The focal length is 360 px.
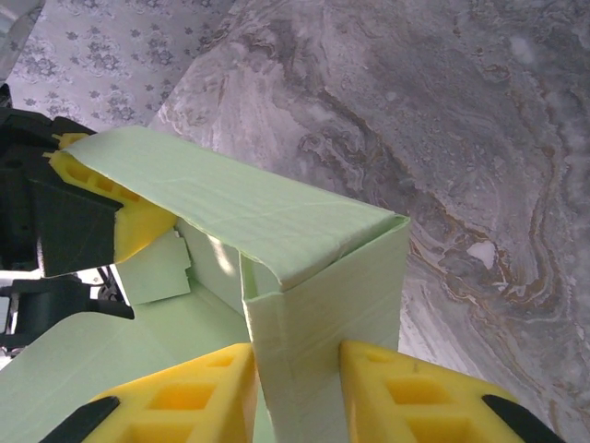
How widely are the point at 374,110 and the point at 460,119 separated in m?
0.086

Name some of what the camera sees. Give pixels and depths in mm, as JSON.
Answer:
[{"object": "hollow wall", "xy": [241, 208], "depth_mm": 97}]

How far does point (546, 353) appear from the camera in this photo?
240 millimetres

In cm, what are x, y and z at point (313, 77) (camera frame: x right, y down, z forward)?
(2.1, -17.3, 42.8)

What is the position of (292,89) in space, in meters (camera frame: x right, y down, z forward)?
(-0.004, -0.162, 0.442)

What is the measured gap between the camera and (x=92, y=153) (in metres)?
0.145

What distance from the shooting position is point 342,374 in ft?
0.302

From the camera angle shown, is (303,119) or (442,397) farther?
(303,119)

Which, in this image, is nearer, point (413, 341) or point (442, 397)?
point (442, 397)

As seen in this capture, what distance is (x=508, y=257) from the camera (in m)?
0.268

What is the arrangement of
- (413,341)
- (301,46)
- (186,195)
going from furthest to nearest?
(301,46) > (413,341) > (186,195)

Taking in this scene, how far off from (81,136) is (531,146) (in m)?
0.310

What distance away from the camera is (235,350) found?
0.277 ft

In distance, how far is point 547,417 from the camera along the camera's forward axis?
9.08 inches

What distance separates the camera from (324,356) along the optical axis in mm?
91

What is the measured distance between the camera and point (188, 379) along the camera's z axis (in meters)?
0.072

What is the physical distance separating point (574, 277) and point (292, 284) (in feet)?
0.839
